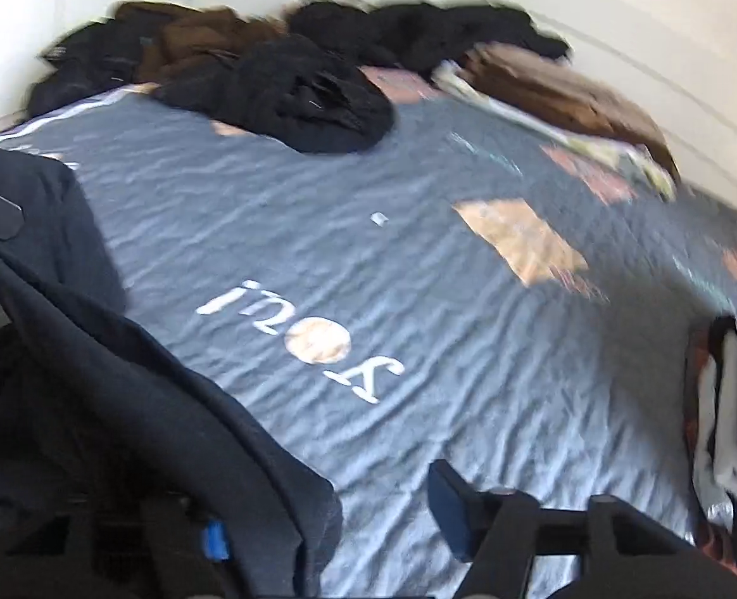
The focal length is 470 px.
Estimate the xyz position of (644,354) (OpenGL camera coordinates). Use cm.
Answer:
(38.2, -6.4, -56.9)

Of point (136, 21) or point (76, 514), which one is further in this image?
point (136, 21)

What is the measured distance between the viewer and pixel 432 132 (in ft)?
3.161

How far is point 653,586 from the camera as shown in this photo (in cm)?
5.0

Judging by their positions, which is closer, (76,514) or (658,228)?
(76,514)

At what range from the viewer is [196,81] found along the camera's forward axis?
0.766m

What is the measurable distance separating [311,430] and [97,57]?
4.266 feet

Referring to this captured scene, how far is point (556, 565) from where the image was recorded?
313 mm

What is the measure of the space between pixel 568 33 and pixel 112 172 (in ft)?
4.789

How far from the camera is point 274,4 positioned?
6.173ft

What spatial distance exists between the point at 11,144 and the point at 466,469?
88.6 centimetres

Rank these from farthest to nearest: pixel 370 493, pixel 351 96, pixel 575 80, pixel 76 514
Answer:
pixel 575 80, pixel 351 96, pixel 370 493, pixel 76 514

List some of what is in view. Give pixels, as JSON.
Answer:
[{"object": "black garment", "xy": [107, 388]}]

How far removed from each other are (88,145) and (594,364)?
82.5cm

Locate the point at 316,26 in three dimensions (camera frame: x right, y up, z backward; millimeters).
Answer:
(-144, 846, -1275)

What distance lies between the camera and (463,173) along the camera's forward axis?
844mm

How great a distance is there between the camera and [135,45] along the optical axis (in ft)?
3.636

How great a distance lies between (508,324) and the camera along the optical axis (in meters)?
0.548
